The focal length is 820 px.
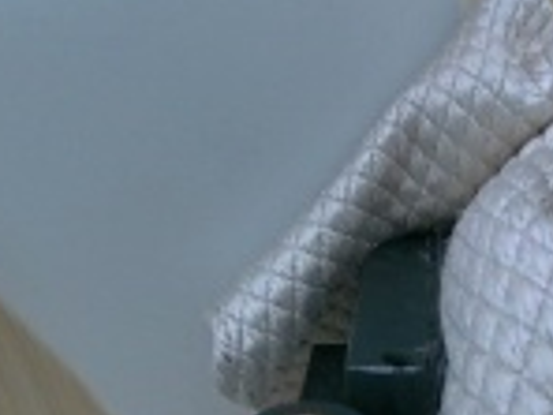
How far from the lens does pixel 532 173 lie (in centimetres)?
8.5

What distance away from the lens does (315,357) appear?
92 mm

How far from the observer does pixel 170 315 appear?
9.8cm

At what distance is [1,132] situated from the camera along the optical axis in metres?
0.09

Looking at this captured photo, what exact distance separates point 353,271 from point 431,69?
0.03 metres

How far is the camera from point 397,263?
0.09 metres

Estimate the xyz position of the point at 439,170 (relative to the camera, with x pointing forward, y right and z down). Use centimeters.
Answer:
(9.1, 1.9, -0.4)

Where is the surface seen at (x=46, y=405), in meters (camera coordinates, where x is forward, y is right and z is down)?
(0.186, -0.048, 0.043)

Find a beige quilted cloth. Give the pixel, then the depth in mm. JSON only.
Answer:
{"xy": [543, 323], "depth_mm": 71}

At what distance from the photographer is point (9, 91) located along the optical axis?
8.2 cm

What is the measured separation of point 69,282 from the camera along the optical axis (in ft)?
0.36

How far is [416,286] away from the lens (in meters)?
0.09

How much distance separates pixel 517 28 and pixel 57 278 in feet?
0.21
